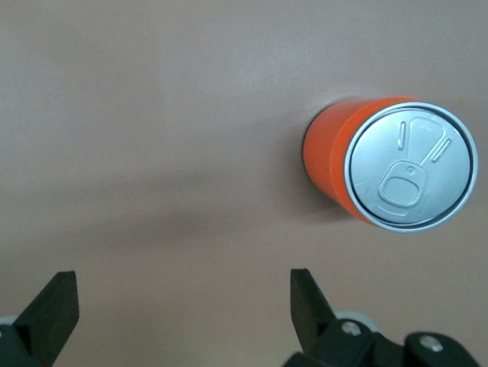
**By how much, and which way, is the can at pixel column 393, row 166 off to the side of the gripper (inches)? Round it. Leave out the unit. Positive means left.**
-10

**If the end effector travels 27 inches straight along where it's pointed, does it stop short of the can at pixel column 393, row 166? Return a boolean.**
false

